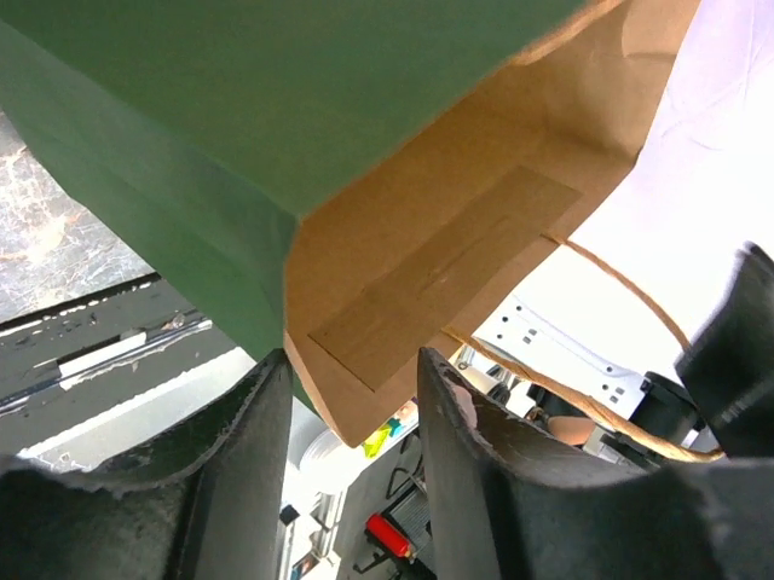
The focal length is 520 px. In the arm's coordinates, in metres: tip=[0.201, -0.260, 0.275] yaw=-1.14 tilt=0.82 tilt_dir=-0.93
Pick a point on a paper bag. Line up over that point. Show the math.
Paper bag: pixel (381, 260)
Where the gripper would land: (34, 126)
Gap right in the image ~ 0.077 m
Gap up in the image ~ -0.039 m
Image right, in the arm's axes = (cos(yaw), sin(yaw)) = (cos(-1.14), sin(-1.14)) = (0.418, -0.909)
Image up, in the arm's axes = (-sin(yaw), cos(yaw)) = (0.909, 0.418)
Move = gap right * image right + gap up * image up = 0.077 * (0.418, -0.909) + (-0.039) * (0.909, 0.418) = (-0.003, -0.086) m
New position = tip + move = (0.201, -0.260) + (-0.003, -0.086) = (0.198, -0.346) m
Length of the move = sqrt((-0.003)**2 + (-0.086)**2) = 0.086 m
Already lined up (within 0.02 m)? 0.086 >= 0.02, so no
